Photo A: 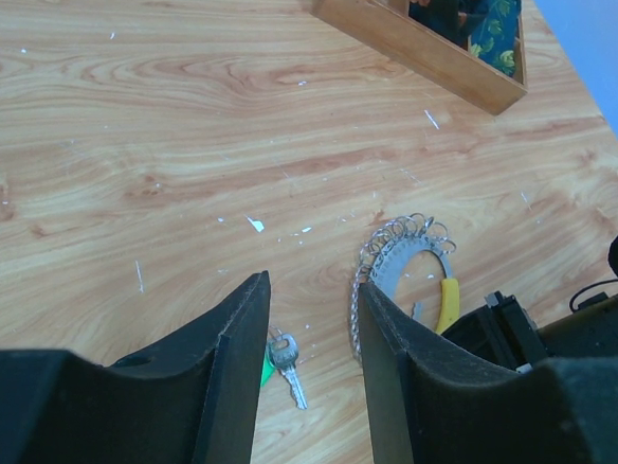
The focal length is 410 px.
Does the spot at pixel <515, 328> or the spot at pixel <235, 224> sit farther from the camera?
the spot at pixel <235, 224>

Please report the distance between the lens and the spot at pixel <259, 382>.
~0.129 m

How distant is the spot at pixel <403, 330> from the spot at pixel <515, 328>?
~0.177 m

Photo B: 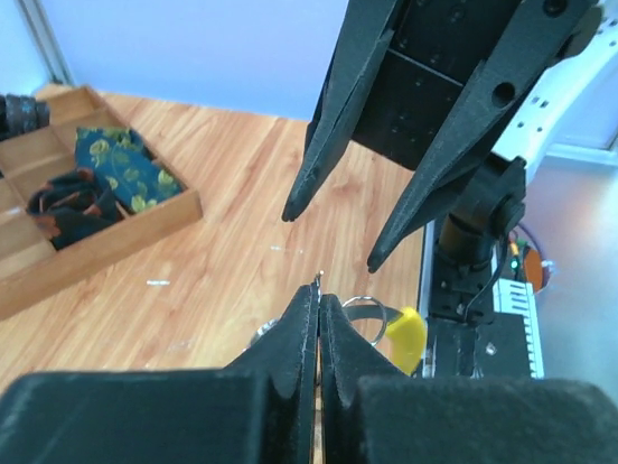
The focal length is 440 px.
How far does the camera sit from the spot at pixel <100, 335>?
~0.457 m

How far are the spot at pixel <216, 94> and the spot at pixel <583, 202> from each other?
~0.635 m

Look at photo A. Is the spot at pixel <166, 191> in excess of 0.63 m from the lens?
no

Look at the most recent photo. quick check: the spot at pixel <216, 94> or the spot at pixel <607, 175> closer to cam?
the spot at pixel <607, 175>

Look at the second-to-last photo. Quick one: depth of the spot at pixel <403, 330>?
~0.096 m

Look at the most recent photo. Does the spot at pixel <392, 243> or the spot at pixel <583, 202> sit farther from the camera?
the spot at pixel <583, 202>

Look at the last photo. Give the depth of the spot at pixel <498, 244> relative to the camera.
~0.533 m

